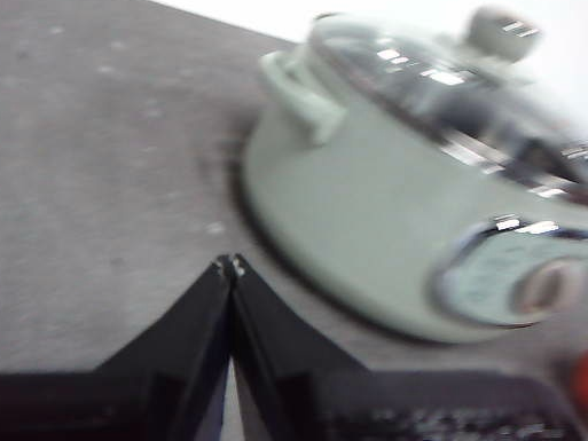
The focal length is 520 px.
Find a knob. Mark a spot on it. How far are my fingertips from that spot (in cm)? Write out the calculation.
Where the fingertips would meet: at (229, 271), depth: about 13.3 cm
Knob: at (502, 34), depth: about 33.3 cm
Forward = object depth - fingertip depth = 33.3 - 13.3 = 20.0 cm
Right of the fingertips: about 17.4 cm
Down from the fingertips: about -11.1 cm
Total distance = sqrt(forward^2 + right^2 + down^2) = sqrt(20.0^2 + 17.4^2 + (-11.1)^2) = 28.7 cm
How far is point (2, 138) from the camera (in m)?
0.37
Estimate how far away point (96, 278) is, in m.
0.30
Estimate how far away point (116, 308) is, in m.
0.28
